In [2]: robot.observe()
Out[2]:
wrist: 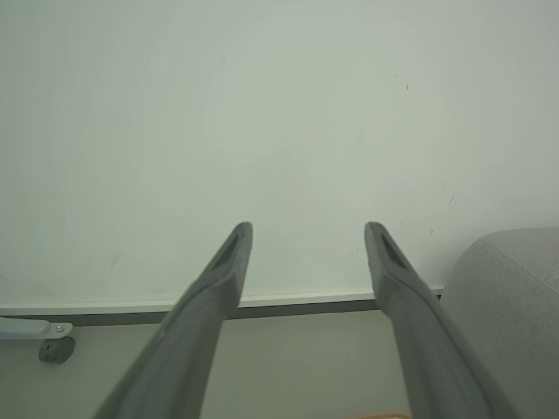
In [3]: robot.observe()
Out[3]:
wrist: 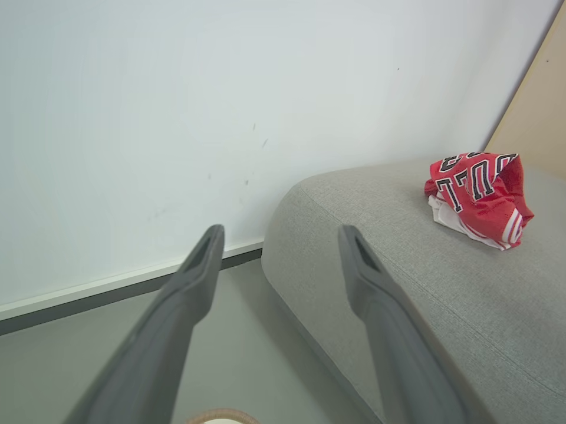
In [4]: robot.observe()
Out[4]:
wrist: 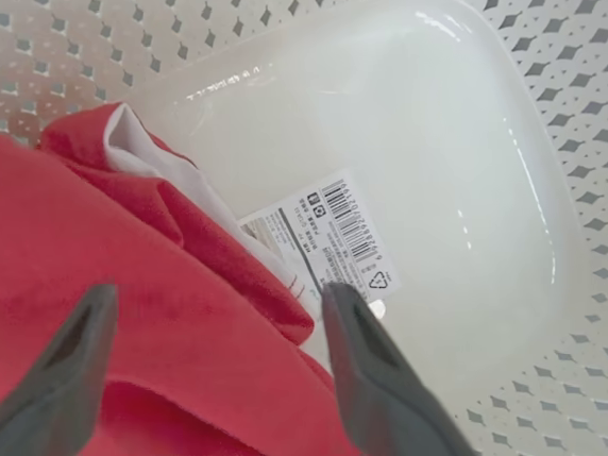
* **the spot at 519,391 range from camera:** 0.216 m
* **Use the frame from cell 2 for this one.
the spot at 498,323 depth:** 0.468 m
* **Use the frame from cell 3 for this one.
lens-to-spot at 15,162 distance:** 0.383 m
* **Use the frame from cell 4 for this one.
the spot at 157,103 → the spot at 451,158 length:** 0.134 m
